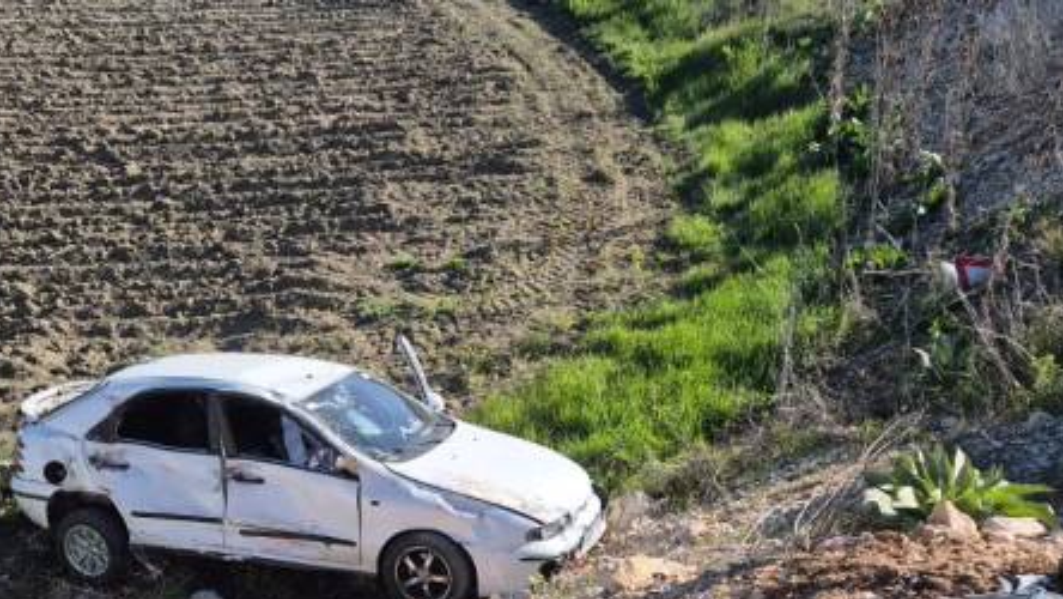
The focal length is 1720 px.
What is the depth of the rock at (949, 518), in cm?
785.9
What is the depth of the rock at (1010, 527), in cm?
803.9
